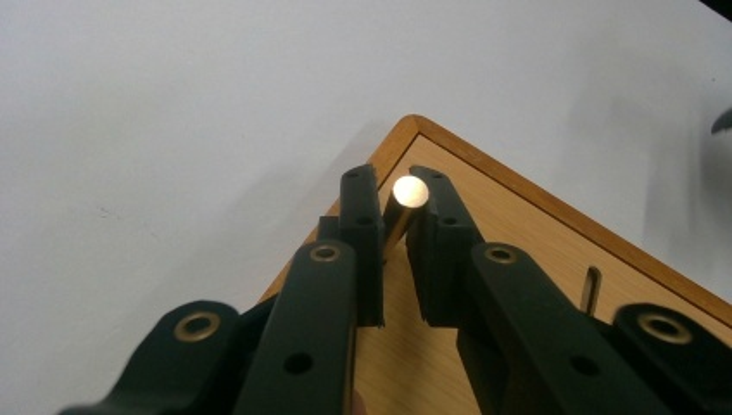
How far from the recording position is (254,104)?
0.494 ft

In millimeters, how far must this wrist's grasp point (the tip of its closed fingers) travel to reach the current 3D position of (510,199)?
47

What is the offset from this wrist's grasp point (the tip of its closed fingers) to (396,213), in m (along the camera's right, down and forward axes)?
(0.003, 0.006, -0.016)

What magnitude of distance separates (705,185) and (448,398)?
0.222 m

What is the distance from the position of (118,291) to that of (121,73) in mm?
85

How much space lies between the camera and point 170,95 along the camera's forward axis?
14.1 centimetres

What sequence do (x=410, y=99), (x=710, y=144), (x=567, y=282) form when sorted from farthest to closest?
(x=710, y=144) → (x=410, y=99) → (x=567, y=282)

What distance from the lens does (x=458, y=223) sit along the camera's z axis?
0.255ft

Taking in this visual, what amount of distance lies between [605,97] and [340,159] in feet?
0.586

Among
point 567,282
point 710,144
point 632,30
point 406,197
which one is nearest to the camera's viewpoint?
point 406,197

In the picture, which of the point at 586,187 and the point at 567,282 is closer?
the point at 567,282

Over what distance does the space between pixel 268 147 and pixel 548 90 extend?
0.162 m

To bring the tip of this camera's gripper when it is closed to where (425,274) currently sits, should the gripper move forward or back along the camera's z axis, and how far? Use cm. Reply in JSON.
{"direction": "back", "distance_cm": 2.6}

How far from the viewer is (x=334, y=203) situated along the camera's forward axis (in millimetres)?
139

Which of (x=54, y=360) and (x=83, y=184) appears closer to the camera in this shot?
(x=54, y=360)

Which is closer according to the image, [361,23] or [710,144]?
[361,23]

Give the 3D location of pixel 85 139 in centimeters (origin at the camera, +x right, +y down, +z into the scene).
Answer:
(-9.4, -2.3, 12.4)

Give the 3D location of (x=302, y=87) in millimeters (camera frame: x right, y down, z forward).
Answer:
(-27, -52, 162)

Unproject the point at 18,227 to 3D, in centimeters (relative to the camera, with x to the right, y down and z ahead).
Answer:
(-10.0, 0.6, 10.7)

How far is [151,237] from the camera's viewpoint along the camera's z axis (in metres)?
0.116

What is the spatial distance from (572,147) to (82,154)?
21.3 cm

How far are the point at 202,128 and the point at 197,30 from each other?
0.053 m

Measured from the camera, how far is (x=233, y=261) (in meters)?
0.120

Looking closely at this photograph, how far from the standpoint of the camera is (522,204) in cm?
12.5

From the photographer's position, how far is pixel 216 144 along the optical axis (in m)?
0.137

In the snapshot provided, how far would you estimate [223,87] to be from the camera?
0.150m

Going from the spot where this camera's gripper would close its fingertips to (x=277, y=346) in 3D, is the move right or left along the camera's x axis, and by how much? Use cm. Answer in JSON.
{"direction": "left", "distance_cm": 1.7}
